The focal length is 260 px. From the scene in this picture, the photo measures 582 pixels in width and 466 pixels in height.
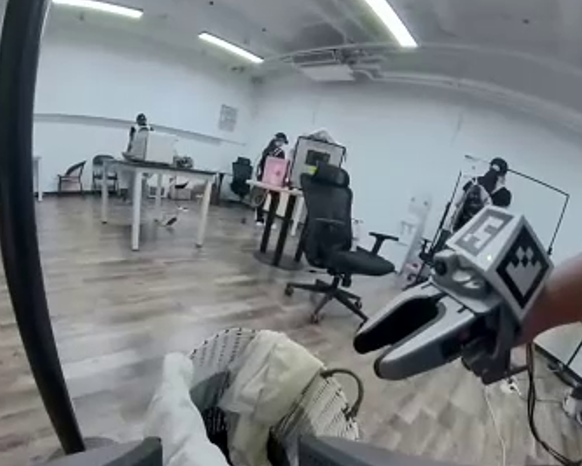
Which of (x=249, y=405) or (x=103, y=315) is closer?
(x=249, y=405)

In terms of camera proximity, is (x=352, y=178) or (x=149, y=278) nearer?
(x=149, y=278)

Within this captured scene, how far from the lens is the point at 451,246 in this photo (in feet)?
0.883

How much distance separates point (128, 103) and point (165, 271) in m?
4.082

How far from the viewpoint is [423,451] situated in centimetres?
84.3

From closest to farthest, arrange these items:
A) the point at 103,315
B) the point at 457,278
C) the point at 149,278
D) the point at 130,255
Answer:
the point at 457,278 < the point at 103,315 < the point at 149,278 < the point at 130,255

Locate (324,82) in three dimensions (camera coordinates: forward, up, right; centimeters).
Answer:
(523.2, 292.3, 71.7)

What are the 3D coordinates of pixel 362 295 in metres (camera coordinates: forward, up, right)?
(2.471, -0.563, 0.687)

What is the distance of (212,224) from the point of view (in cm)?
373.0

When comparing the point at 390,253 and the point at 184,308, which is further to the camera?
the point at 390,253

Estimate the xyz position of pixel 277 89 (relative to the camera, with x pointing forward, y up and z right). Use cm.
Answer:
(596.4, 321.0, -19.9)

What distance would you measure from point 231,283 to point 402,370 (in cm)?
178.8

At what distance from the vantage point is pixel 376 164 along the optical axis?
14.787 feet

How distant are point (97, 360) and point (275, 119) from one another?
235.55 inches

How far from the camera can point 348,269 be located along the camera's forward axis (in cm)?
168.4

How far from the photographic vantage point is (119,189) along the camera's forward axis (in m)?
4.424

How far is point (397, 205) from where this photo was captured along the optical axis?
421.4 centimetres

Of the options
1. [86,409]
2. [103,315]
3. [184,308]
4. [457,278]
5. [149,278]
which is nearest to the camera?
[457,278]

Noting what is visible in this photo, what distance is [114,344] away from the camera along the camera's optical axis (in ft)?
2.930

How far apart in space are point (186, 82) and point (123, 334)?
5374 millimetres

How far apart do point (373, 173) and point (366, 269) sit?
3.202 metres

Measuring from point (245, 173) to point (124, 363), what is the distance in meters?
5.450

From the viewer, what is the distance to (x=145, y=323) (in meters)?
1.115
